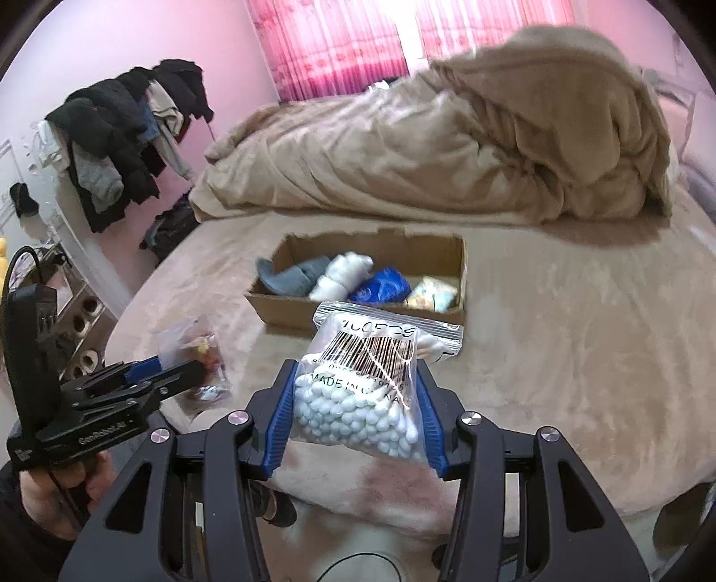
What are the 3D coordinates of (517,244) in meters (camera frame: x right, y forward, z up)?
(0.264, 0.384, 0.079)

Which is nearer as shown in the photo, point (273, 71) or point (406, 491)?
point (406, 491)

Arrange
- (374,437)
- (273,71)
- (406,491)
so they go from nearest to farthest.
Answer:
(374,437) → (406,491) → (273,71)

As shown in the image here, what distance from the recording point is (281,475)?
0.795 feet

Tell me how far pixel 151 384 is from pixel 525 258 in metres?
0.466

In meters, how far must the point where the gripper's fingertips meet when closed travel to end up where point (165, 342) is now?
0.155

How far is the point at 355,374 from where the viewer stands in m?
0.110

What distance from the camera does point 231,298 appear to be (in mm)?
439

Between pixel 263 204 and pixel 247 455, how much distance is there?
2.244 ft

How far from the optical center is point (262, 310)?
34.2cm

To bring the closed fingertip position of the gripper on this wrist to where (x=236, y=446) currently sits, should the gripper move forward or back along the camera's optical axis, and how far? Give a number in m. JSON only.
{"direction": "back", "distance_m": 0.066}

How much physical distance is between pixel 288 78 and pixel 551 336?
3.149m

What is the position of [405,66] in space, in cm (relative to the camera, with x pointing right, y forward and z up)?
(48.5, 189.2, 211.5)

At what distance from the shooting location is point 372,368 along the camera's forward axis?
11.5cm

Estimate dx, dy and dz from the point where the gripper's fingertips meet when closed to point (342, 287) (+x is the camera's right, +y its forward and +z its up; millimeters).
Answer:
(-14, 196, 44)

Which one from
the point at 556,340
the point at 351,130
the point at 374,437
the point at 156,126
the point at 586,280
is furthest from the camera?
the point at 156,126

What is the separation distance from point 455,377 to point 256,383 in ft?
0.764

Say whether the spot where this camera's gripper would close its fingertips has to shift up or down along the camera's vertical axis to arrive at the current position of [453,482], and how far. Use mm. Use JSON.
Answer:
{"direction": "down", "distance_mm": 136}

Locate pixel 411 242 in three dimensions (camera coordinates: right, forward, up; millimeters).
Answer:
(73, 341, 65)

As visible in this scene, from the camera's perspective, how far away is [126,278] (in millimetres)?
1343

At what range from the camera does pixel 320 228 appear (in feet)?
1.770

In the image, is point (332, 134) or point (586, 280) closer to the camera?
point (586, 280)

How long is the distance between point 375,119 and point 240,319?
443mm

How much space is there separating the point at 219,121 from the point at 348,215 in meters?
2.091

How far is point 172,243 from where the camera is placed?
130.6cm

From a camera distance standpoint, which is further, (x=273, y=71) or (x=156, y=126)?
(x=273, y=71)

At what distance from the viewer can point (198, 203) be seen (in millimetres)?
736
